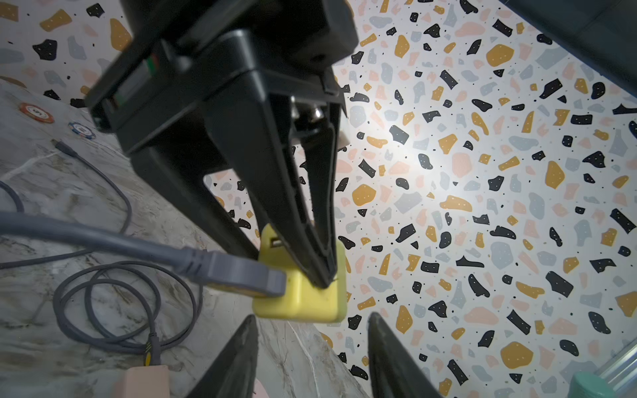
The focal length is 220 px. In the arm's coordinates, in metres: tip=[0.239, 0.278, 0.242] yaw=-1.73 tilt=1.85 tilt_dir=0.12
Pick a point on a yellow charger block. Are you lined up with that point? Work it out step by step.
Yellow charger block: at (303, 302)
Where the gripper would land if it went straight down: (315, 325)
Offset right in the picture ≈ -0.014 m
Offset up in the picture ≈ -0.009 m (measured parallel to the ground, though from here the point appears above the landing spot)
Picture right, in the arm's axes = (cos(yaw), sin(yaw)) = (cos(-1.73), sin(-1.73)) = (-0.159, -0.987)
Picture up, in the arm's axes = (-sin(yaw), cos(yaw)) = (0.987, -0.159)
Move = offset right × picture right + offset up × picture up = -0.014 × (-0.159, -0.987) + (-0.009) × (0.987, -0.159) = (-0.007, 0.015) m
Target = tip + move = (0.239, 0.278) + (-0.007, 0.015) = (0.232, 0.293) m
Length of the move = √((-0.007)² + 0.015²) = 0.017 m
Lined up (within 0.02 m)? 0.017 < 0.02, so yes
